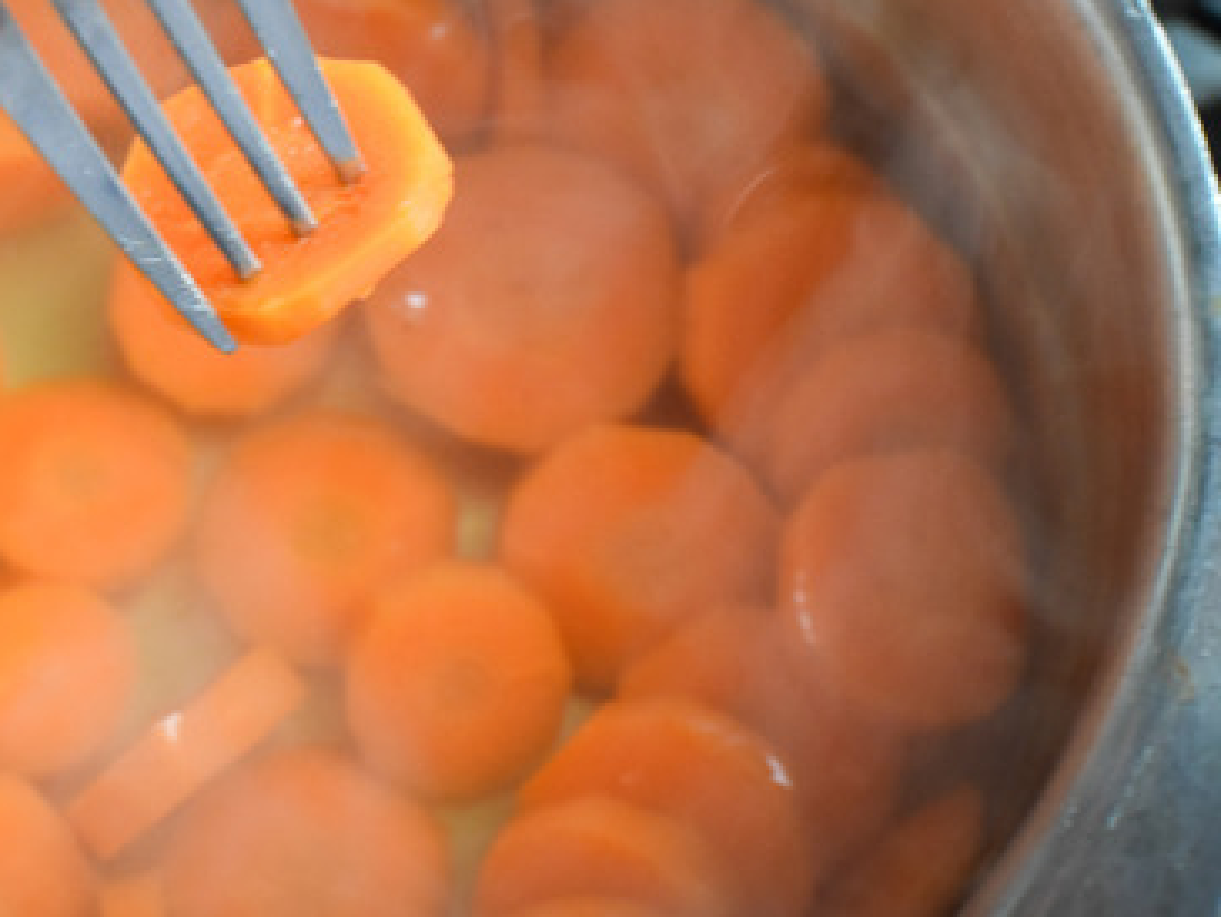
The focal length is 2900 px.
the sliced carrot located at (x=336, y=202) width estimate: 2.3 cm
